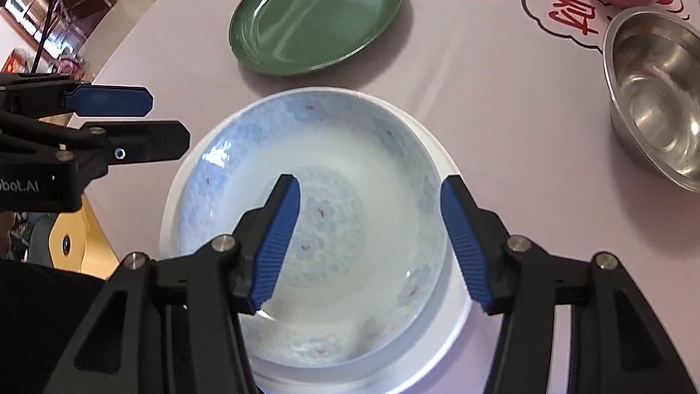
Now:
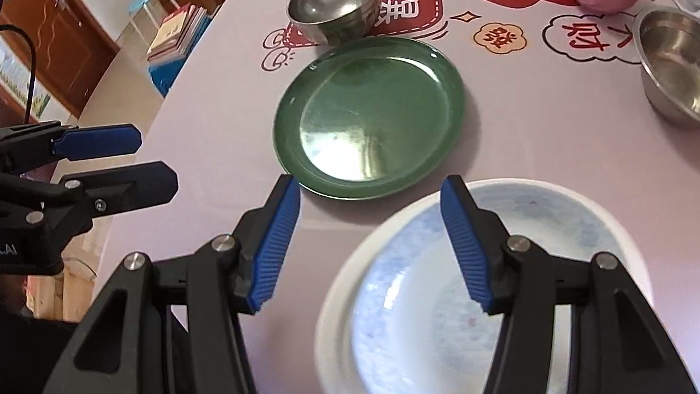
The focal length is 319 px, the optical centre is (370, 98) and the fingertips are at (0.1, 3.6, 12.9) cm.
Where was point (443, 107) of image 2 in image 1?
[370, 21]
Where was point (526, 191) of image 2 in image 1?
[386, 117]
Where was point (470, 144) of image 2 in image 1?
[383, 62]
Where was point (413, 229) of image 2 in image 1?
[276, 107]
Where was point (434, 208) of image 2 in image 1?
[298, 95]
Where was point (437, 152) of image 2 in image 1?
[340, 55]
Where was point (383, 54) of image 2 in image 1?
out of view
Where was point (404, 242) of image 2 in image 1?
[265, 114]
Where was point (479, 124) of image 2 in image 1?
[403, 48]
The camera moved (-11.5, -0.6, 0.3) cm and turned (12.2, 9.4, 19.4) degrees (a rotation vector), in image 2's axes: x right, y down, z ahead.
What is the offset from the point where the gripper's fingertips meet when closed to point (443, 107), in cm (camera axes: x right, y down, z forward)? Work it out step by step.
Same point in image 1: (370, 21)
Lens distortion: small
With the camera's turn undone = (370, 21) rotated by (-12.2, -9.4, -19.4) degrees = (305, 102)
Disparity in x = 305 − 443 = -138 px
Pixels from centre = 305 − 370 = -65 px
Depth = (focal length × move right − pixels from centre × move ahead) / disparity = (319 × (-11.5) − (-65) × 0.3) / (-138) = (-3668.5 − (-19.5)) / (-138) = -3649 / (-138) = 26.4 cm
Right of the camera ≈ 6.2 cm
Down from the camera ≈ 0.7 cm
From the fingertips = (right, down, depth) − fingertips = (6.2, 0.7, 26.4) − (0.1, 3.6, 12.9) = (6.1, -2.9, 13.5) cm
If I closed now, would that point be between the fingertips? no
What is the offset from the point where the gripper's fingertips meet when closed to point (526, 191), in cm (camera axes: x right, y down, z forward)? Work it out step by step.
Same point in image 1: (386, 117)
Lens distortion: too large to triangulate
Estimated depth ≈ 18.7 cm
Right of the camera ≈ 10.3 cm
Down from the camera ≈ 6.1 cm
From the fingertips = (right, down, depth) − fingertips = (10.3, 6.1, 18.7) − (0.1, 3.6, 12.9) = (10.2, 2.5, 5.8) cm
If I closed now, would that point be between the fingertips? no
